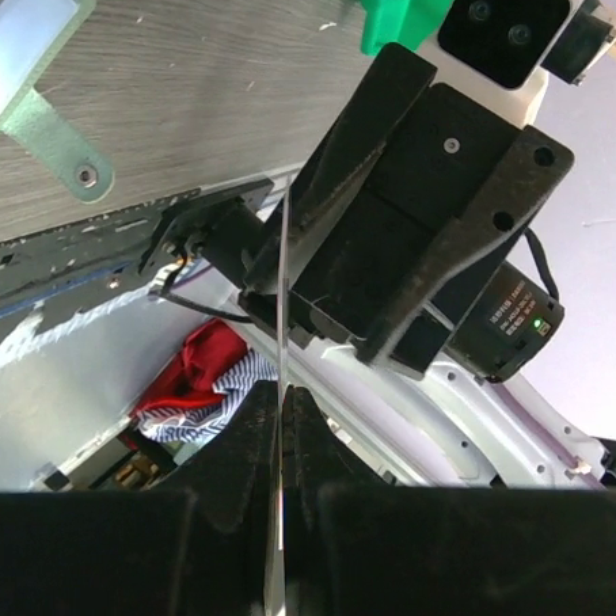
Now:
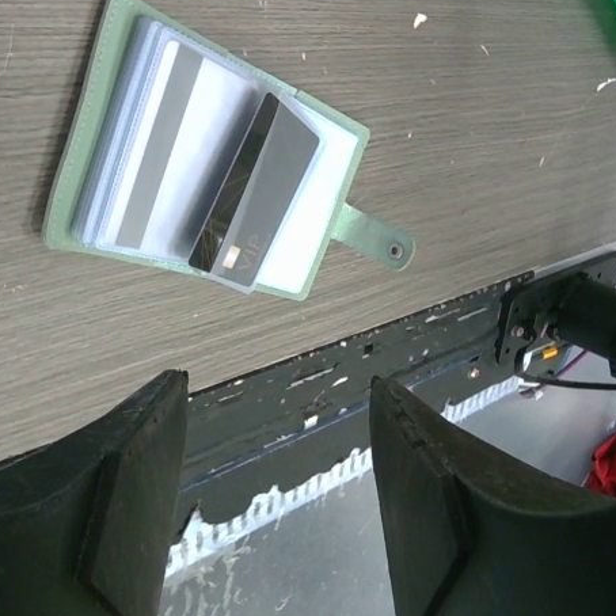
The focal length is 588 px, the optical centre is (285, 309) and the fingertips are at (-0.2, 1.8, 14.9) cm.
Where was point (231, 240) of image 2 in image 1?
out of view
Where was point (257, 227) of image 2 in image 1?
out of view
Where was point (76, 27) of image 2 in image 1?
out of view
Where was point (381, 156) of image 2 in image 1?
[97, 36]
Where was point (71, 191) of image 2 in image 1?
out of view
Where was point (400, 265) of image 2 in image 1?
[91, 196]
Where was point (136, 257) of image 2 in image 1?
out of view
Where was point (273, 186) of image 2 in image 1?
out of view
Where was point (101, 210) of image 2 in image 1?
out of view
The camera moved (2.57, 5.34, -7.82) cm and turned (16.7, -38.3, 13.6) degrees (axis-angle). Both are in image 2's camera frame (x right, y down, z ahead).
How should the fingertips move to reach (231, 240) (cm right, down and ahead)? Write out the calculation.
Same point in image 1: out of view, so can't triangulate
Estimated depth: about 28.0 cm
Right of the camera = (x - centre x) * depth / focal length = (231 - 285) * 28.0 / 588 = -2.6 cm
Down from the camera = (y - centre y) * depth / focal length = (240 - 309) * 28.0 / 588 = -3.3 cm
Offset = (right, down, depth) - fingertips = (-2.6, -3.3, 28.0) - (-0.2, 1.8, 14.9) = (-2.4, -5.1, 13.1) cm
Would closing now pinch that exact spot? no
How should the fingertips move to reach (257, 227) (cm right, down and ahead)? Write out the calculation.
Same point in image 1: out of view, so can't triangulate
Estimated depth: about 28.6 cm
Right of the camera = (x - centre x) * depth / focal length = (257 - 285) * 28.6 / 588 = -1.4 cm
Down from the camera = (y - centre y) * depth / focal length = (227 - 309) * 28.6 / 588 = -4.0 cm
Offset = (right, down, depth) - fingertips = (-1.4, -4.0, 28.6) - (-0.2, 1.8, 14.9) = (-1.2, -5.8, 13.7) cm
Would closing now pinch that exact spot? no
